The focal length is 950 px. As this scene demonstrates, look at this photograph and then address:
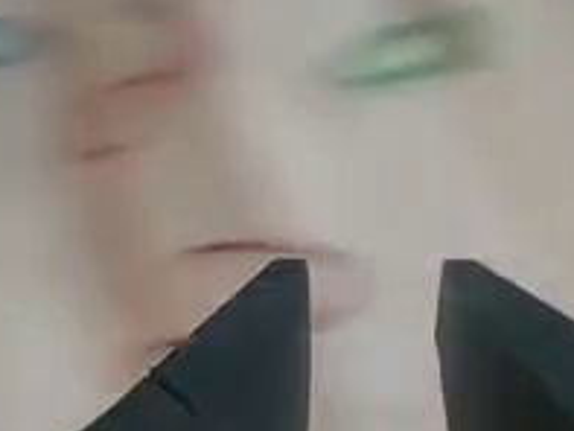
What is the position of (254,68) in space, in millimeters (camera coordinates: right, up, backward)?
(-15, 71, -450)

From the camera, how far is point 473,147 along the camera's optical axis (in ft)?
1.394

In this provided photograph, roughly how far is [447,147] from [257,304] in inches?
13.47

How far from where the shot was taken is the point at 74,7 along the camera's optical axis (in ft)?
1.547

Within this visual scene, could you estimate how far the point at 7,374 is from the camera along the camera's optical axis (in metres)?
0.367

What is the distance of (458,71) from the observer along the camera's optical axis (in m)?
0.449

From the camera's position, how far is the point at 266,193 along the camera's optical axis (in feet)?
1.349

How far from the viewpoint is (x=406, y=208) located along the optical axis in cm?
40.8

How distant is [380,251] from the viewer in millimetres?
396

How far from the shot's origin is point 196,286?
38.7 cm

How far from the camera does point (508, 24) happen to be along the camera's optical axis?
1.528 feet

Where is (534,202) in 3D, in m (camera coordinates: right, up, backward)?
(0.107, 0.006, -0.409)

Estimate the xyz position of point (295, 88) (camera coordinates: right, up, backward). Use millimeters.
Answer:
(4, 60, -443)

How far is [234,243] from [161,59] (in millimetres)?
109

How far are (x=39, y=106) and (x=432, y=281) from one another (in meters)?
0.196

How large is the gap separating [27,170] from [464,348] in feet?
1.146
